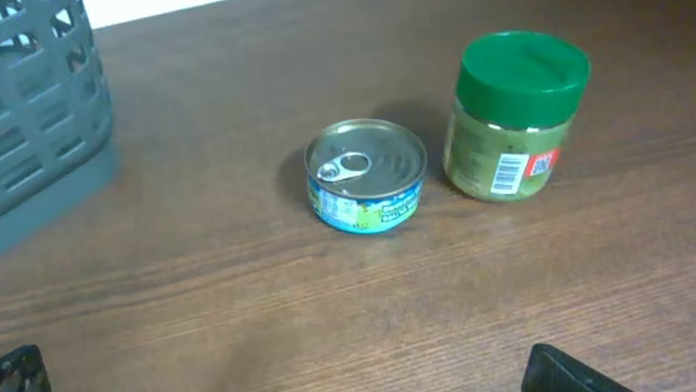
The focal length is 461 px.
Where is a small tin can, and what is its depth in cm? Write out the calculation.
Position in the image: (367, 176)
Opposite edges: (309, 176), (424, 176)
Apparent span = 424 - 309 = 115 px
Physical span ≈ 6.8 cm
Distance = focal length × physical span / apparent span = 461 × 6.8 / 115 = 27.3 cm
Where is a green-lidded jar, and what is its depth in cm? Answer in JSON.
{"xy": [518, 116], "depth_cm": 24.6}
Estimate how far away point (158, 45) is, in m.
0.499
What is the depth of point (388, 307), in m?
0.250
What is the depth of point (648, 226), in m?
0.269
